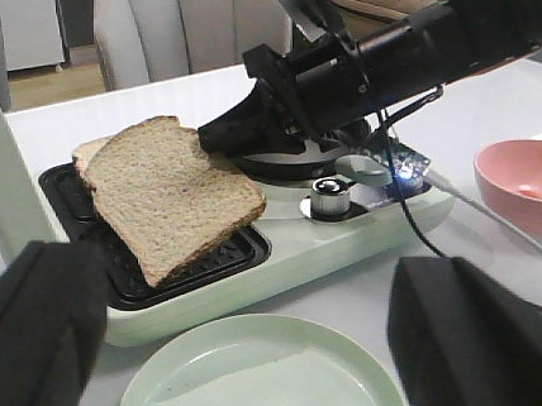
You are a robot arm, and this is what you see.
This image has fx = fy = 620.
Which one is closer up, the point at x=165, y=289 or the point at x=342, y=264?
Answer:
The point at x=165, y=289
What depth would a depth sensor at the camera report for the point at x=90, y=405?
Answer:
About 43.7 cm
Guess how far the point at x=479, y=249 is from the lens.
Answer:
About 58.8 cm
